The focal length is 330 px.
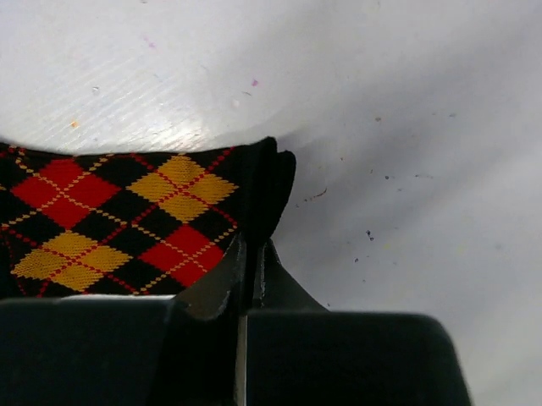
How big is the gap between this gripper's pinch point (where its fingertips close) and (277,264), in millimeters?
43

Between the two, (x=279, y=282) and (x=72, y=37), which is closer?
(x=279, y=282)

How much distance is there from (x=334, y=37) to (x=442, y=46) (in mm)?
54

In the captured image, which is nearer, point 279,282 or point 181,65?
point 279,282

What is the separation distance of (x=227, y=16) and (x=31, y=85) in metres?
0.107

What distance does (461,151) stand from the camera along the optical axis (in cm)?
17.2

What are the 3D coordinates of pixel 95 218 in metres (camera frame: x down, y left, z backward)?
(0.007, 0.092, -0.173)

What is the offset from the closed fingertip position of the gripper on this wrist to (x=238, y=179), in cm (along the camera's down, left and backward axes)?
(-3.1, 1.0, -2.2)

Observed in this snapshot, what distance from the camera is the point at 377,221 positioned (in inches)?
7.05

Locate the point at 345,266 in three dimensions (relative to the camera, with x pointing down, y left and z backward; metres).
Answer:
(0.034, -0.042, -0.184)

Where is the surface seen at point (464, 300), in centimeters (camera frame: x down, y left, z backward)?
(5.4, -11.1, -18.7)

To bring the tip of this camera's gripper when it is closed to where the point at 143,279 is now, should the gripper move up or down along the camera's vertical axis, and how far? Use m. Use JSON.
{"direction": "down", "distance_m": 0.023}

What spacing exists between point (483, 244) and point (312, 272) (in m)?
0.095

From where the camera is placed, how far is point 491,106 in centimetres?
16.7

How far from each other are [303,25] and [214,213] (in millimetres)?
104

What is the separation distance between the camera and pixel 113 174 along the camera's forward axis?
0.556ft

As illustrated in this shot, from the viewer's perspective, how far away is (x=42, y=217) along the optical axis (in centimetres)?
17.3

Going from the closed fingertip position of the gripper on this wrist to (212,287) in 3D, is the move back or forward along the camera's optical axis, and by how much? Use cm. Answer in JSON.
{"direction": "back", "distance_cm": 6.2}

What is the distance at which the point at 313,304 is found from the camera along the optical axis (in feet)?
0.257

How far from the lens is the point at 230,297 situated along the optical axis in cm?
8.0

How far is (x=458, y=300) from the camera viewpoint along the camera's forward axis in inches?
7.35

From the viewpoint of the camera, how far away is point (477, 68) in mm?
164

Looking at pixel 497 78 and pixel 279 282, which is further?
pixel 497 78

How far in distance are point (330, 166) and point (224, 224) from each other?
64 millimetres

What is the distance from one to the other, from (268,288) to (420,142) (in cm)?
12.8
